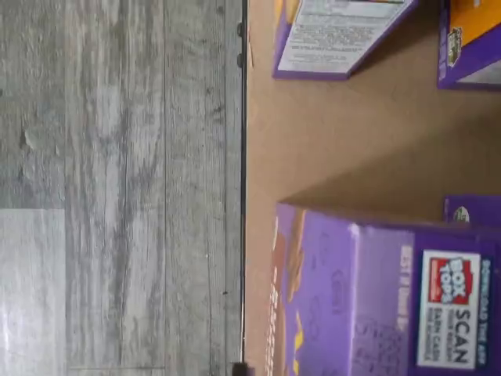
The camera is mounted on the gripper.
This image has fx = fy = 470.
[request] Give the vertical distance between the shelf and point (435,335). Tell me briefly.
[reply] It's 0.202 m up.
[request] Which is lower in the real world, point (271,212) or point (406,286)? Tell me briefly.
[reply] It's point (271,212).
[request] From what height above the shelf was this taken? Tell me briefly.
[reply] It's 0.304 m up.
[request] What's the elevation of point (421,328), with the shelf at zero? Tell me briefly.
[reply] Its height is 0.202 m.
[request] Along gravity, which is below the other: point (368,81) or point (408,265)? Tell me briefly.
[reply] It's point (368,81).
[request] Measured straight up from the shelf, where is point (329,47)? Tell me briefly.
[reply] Its height is 0.068 m.
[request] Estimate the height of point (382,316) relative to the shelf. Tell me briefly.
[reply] Its height is 0.201 m.
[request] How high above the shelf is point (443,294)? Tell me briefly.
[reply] Its height is 0.202 m.
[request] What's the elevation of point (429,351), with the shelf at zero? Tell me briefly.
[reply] It's 0.202 m up.
